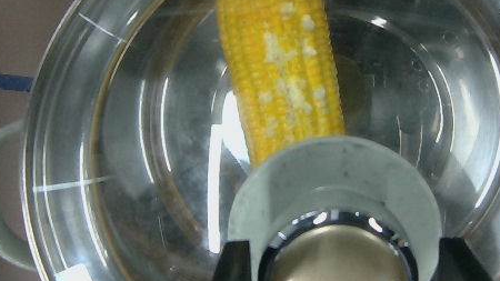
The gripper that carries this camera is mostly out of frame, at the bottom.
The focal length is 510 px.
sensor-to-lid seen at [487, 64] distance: 25.6 cm.
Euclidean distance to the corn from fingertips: 10.8 cm.
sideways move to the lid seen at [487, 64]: Right: 7.8 cm.
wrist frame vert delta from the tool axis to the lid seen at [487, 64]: Up: 5.7 cm.
